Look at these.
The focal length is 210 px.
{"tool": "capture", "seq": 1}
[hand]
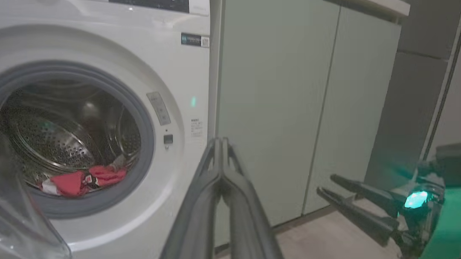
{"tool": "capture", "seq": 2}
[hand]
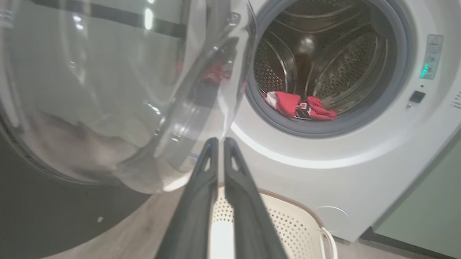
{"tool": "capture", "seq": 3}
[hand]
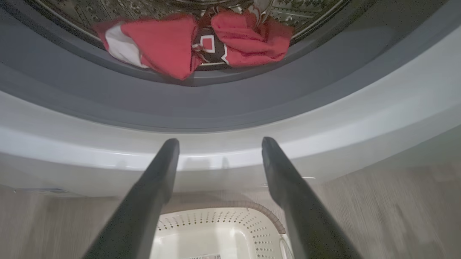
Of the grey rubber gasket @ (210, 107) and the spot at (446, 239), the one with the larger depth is the spot at (446, 239).
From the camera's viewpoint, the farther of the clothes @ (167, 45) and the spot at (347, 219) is the spot at (347, 219).
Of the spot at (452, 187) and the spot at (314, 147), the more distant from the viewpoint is the spot at (452, 187).
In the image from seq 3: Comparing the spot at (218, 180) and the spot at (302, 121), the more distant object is the spot at (218, 180).
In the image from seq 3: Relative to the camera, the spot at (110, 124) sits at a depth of 8.0 in.
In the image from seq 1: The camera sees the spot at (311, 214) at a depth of 35.8 in.
